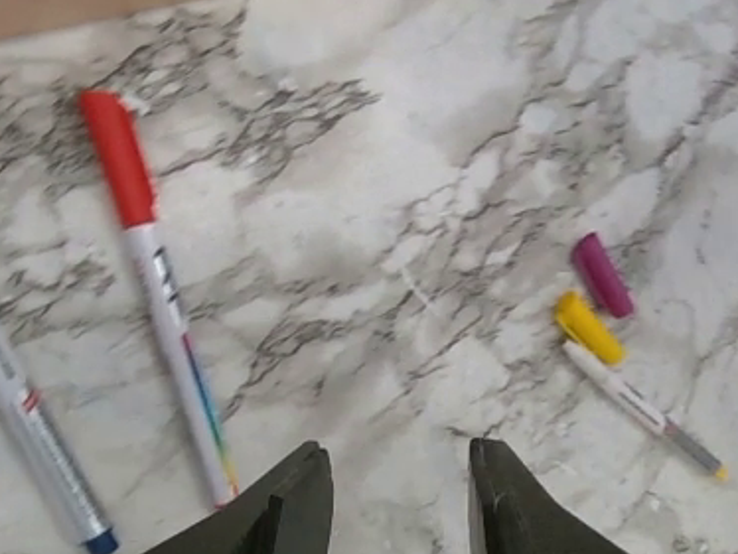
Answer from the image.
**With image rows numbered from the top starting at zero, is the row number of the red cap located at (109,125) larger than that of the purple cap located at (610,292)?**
no

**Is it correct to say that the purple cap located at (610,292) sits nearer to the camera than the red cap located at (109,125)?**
no

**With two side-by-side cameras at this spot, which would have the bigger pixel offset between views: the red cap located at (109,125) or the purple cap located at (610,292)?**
the red cap

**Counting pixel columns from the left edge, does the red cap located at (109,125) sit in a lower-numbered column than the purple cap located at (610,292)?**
yes

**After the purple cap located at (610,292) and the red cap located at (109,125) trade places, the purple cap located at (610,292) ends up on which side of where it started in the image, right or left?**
left

